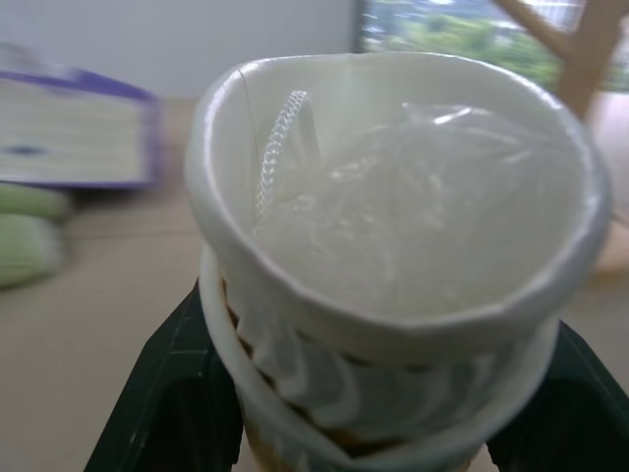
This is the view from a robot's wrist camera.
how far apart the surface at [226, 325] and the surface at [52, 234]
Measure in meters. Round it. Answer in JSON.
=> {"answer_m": 0.19}
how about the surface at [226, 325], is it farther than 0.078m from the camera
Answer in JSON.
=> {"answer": false}
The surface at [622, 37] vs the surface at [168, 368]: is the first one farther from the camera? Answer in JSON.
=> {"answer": true}
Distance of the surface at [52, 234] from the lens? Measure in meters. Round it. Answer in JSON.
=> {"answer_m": 0.20}
